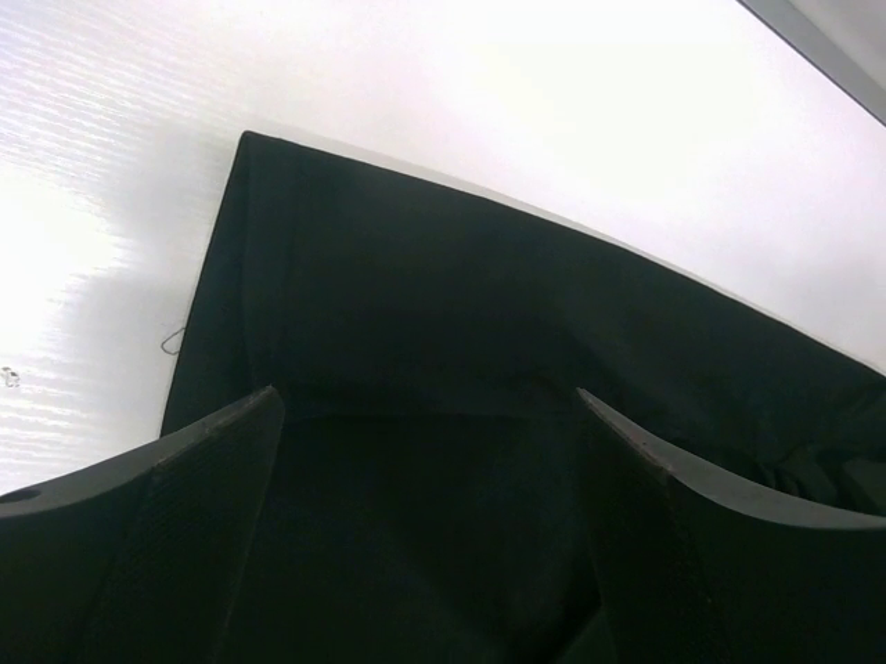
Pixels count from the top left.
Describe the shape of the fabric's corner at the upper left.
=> It is a pointed corner where two fairly straight edges meet.
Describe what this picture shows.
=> A dark cloth lies on a shiny white surface, with the two dark jaws of a gripper reaching in from the bottom of the view.
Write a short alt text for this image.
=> Gripper jaws over a dark piece of fabric on a bright white surface.
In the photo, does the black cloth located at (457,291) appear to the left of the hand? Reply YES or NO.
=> NO
